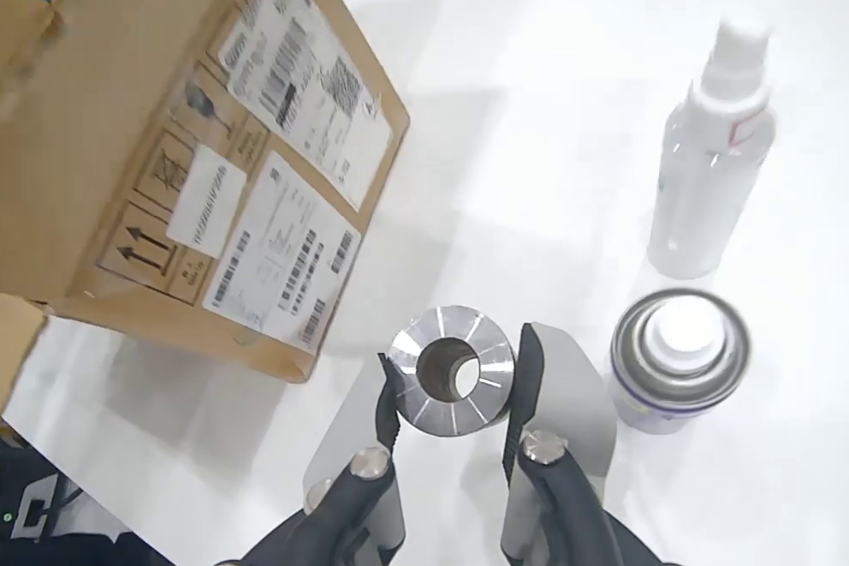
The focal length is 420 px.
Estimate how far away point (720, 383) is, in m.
0.13
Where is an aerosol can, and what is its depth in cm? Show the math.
Position in the image: (678, 377)
Opposite edges: (639, 300), (707, 410)
Size in the image = √((707 - 639)² + (410 - 300)²) = 129 px
Actual size ≈ 4.3 cm
Distance from the camera = focal length · actual size / size in the image = 420 · 4.3 / 129 = 14.0 cm
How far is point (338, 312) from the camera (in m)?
0.32
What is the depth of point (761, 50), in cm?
11.2
